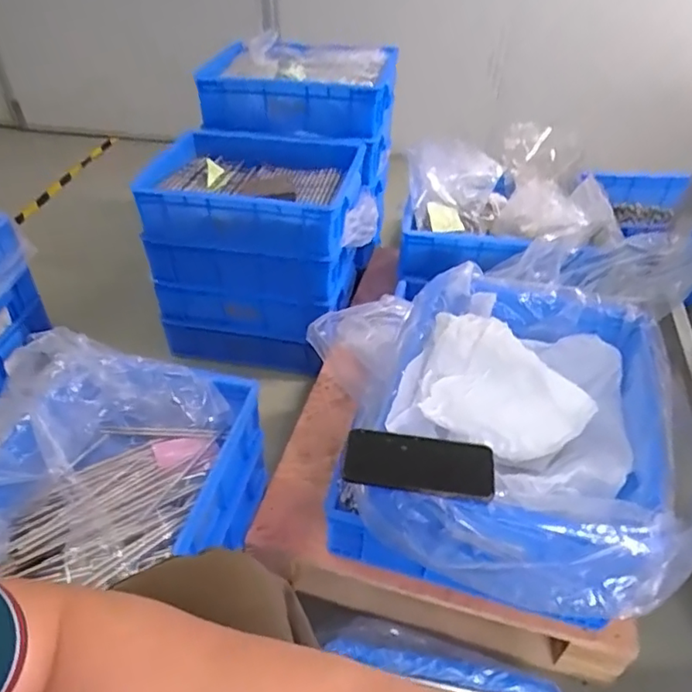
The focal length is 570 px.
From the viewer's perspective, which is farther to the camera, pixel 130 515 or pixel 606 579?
pixel 130 515

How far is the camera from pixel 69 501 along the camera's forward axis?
74.6cm

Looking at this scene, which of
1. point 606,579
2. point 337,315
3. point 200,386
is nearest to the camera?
point 606,579

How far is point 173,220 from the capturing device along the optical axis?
3.692ft

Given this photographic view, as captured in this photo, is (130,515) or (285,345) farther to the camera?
(285,345)

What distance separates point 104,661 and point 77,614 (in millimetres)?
34

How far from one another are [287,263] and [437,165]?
0.389m

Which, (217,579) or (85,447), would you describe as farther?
(85,447)

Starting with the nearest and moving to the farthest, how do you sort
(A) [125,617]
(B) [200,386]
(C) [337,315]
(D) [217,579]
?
(A) [125,617]
(D) [217,579]
(B) [200,386]
(C) [337,315]

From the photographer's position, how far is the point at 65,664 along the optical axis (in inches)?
12.23

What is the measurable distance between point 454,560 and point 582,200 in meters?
0.842

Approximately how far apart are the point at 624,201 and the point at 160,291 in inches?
48.48

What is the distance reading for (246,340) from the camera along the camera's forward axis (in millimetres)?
1271

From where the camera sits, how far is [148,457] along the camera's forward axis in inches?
32.67

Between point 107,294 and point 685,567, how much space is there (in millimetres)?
1298

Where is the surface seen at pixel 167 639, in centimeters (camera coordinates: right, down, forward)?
(-10.7, 17.7, 32.4)

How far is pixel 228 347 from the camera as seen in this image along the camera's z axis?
1.300 metres

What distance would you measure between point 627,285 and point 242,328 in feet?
2.455

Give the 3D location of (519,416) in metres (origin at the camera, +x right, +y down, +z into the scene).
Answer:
(0.218, 0.091, 0.742)

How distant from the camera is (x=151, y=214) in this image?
3.714 feet

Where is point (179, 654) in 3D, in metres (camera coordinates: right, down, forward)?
(-0.099, 0.182, 0.318)

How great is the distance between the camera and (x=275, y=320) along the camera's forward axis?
121.9cm

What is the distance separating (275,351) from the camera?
1.267 metres
